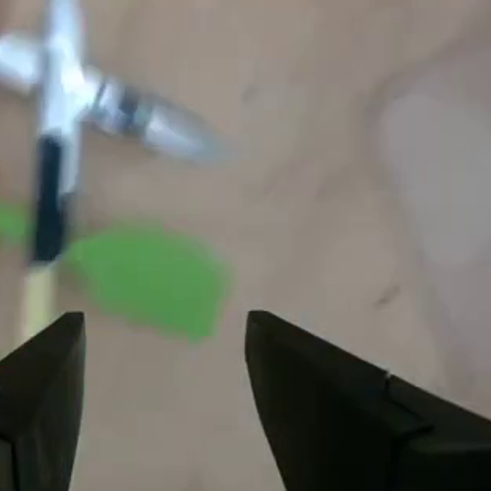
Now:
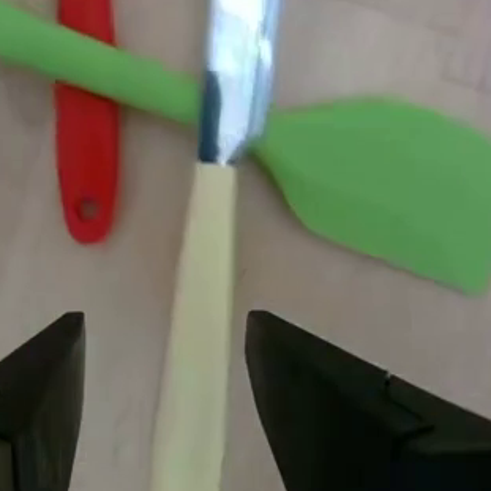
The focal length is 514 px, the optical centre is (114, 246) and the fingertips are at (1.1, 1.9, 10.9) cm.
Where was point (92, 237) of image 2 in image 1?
out of view
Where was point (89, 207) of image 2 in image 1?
out of view
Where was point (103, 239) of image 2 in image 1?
out of view
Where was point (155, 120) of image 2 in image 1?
[4, 240]
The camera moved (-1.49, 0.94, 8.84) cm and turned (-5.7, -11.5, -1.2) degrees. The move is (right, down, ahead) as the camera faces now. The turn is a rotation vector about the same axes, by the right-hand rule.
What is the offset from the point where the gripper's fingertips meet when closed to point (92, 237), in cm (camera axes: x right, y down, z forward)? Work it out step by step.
In image 1: out of view, so can't triangulate
Depth by eye ≈ 14.7 cm
Right of the camera = (x − centre x) × depth ÷ focal length = (92 − 114) × 14.7 ÷ 514 = -0.6 cm
Down from the camera = (y − centre y) × depth ÷ focal length = (237 − 246) × 14.7 ÷ 514 = -0.3 cm
From the fingertips = (right, down, depth) − fingertips = (-0.6, -0.3, 14.7) − (1.1, 1.9, 10.9) = (-1.7, -2.2, 3.8) cm
Would closing now pinch that exact spot? no
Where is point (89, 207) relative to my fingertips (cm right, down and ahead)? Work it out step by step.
In image 1: out of view, so can't triangulate
Depth by eye ≈ 14.8 cm
Right of the camera = (x − centre x) × depth ÷ focal length = (89 − 114) × 14.8 ÷ 514 = -0.7 cm
Down from the camera = (y − centre y) × depth ÷ focal length = (207 − 246) × 14.8 ÷ 514 = -1.1 cm
From the fingertips = (right, down, depth) − fingertips = (-0.7, -1.1, 14.8) − (1.1, 1.9, 10.9) = (-1.8, -3.0, 3.9) cm
Would closing now pinch that exact spot? no
